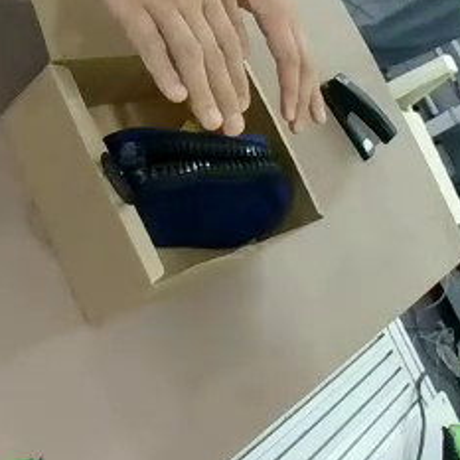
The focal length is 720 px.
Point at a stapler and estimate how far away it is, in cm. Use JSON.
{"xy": [356, 111], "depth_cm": 93.6}
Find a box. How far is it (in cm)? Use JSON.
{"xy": [74, 22], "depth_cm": 52.5}
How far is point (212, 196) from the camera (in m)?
0.59
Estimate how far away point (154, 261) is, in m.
0.50
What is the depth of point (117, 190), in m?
0.50
